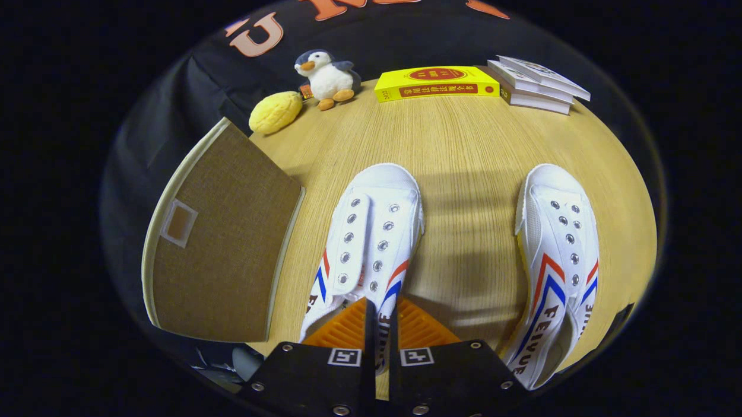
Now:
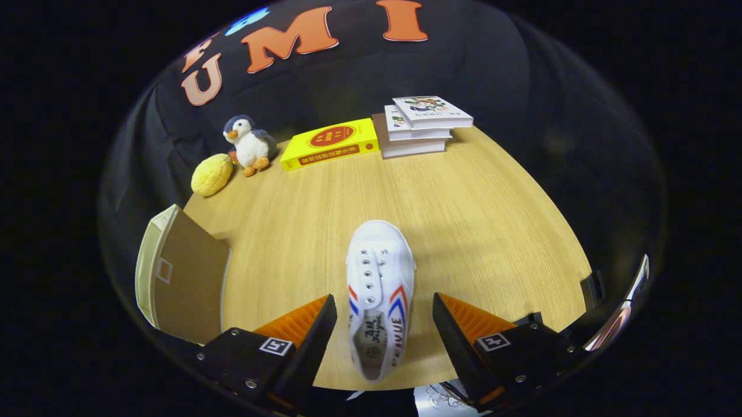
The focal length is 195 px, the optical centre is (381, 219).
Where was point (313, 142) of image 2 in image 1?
[414, 76]
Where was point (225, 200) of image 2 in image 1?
[294, 135]
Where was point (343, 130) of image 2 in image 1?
[450, 71]
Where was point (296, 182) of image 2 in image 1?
[396, 115]
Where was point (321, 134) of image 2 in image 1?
[422, 72]
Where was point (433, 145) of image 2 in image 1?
[558, 105]
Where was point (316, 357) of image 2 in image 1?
on the gripper
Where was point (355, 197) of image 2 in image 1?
[491, 138]
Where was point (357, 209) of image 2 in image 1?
[498, 152]
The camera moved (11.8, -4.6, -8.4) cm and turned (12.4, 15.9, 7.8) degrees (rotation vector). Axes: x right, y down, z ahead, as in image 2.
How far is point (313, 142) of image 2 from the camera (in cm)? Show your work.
Same point in image 1: (414, 76)
Lens distortion: too large to triangulate
Depth by eye ≈ 46.7 cm
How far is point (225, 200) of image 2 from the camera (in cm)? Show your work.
Same point in image 1: (294, 135)
Lens distortion: too large to triangulate
Depth by eye ≈ 43.9 cm
